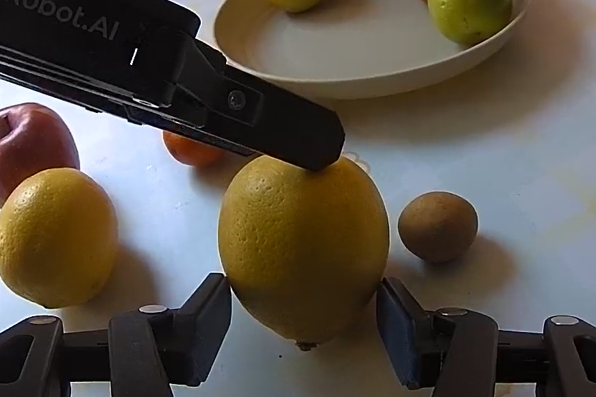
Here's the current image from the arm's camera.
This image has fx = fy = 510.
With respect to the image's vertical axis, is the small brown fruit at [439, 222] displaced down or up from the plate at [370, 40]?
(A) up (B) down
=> B
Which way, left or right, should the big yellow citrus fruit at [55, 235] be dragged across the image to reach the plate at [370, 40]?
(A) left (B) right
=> B
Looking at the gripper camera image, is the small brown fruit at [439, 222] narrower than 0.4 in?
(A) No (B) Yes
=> A
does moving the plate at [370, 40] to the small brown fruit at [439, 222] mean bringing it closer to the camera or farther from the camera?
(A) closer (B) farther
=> A
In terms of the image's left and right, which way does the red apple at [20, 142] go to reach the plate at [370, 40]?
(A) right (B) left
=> A
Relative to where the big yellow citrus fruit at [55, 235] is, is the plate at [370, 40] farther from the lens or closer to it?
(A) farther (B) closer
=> A
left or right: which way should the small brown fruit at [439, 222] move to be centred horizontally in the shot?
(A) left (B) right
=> A
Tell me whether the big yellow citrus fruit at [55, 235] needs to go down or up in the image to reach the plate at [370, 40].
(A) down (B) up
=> B
